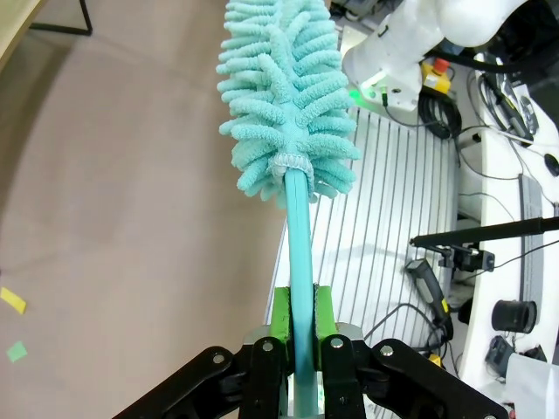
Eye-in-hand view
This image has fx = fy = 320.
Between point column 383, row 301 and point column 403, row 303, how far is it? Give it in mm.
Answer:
60 mm
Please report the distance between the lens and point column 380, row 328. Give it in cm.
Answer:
64.7 cm
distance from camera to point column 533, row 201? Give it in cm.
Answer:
73.5 cm
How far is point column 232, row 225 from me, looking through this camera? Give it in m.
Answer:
0.434 m
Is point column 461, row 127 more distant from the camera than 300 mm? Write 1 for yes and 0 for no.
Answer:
1
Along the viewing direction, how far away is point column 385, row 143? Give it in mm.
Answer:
721 mm
